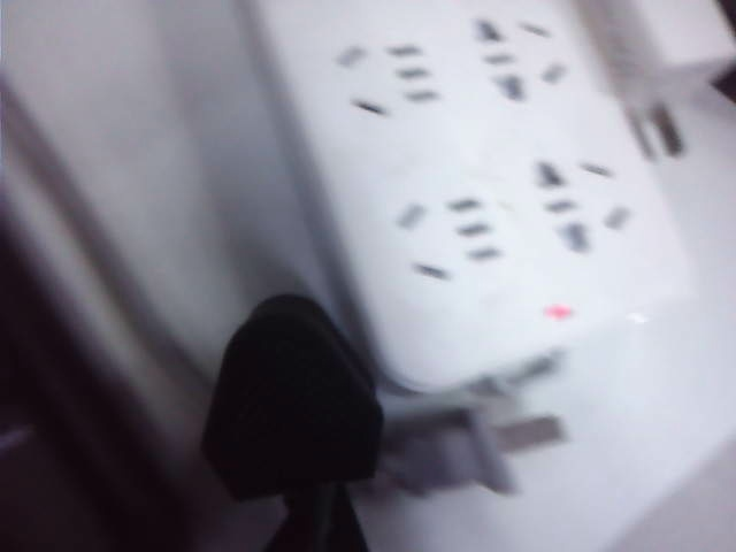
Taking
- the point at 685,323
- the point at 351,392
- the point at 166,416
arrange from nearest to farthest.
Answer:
the point at 351,392
the point at 166,416
the point at 685,323

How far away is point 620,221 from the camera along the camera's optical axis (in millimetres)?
136

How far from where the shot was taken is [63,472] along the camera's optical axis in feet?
0.333

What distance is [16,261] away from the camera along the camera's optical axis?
11.7 centimetres

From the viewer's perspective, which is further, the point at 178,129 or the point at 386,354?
the point at 178,129

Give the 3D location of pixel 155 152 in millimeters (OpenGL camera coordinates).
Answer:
(-59, 33, -139)

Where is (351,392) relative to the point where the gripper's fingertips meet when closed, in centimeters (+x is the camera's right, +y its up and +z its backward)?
(0.4, 1.6, -0.3)

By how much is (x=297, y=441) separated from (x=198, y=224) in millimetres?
69

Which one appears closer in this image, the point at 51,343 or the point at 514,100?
the point at 51,343

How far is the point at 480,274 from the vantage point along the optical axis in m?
0.121

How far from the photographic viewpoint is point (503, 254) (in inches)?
4.89

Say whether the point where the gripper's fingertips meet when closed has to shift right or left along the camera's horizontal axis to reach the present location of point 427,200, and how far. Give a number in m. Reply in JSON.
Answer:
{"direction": "right", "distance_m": 0.021}

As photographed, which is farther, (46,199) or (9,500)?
(46,199)

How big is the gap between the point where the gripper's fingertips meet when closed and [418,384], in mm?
30

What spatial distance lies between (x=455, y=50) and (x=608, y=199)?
2.19 inches

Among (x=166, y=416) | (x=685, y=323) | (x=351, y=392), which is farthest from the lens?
(x=685, y=323)

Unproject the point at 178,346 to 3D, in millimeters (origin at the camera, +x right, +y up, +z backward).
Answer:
(-49, -17, -129)

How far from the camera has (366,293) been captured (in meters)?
0.115

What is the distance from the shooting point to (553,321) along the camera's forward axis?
12.3 centimetres

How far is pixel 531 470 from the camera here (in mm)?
144

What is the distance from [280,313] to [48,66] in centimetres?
10.0

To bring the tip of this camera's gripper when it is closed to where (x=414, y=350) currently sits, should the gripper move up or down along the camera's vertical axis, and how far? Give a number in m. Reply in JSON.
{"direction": "up", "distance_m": 0.022}

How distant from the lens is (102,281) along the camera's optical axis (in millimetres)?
129

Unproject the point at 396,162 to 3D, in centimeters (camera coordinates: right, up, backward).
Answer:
(0.4, 2.7, -12.3)

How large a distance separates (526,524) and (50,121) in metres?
0.164

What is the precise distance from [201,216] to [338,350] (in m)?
0.061

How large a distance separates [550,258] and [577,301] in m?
0.012
